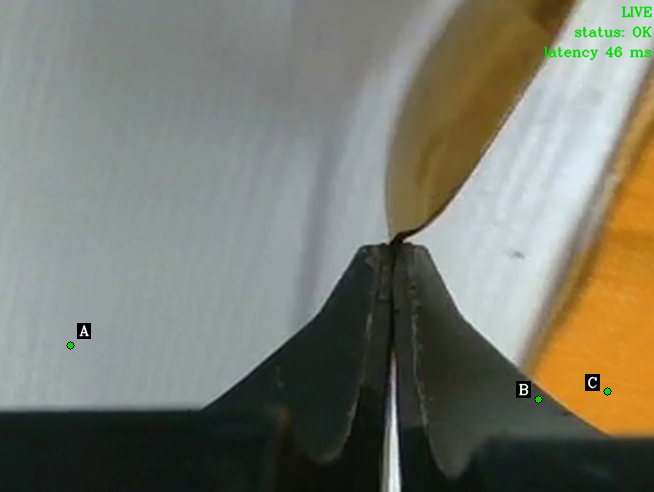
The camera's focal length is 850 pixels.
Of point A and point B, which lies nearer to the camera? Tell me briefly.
point B
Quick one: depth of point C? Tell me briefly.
Close to 0.207 m.
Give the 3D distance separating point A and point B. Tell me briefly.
approx 0.138 m
